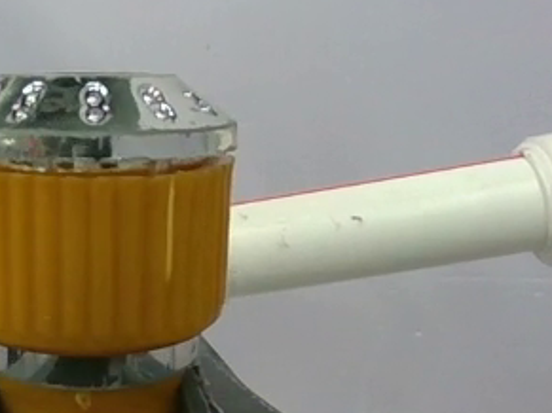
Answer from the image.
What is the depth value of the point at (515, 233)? 0.215 meters, roughly.
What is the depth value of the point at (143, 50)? 0.540 meters, roughly.
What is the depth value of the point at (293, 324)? 0.574 meters, roughly.
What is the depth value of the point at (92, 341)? 0.092 meters, roughly.
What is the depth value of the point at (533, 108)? 0.482 meters, roughly.
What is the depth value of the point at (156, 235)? 0.093 meters, roughly.
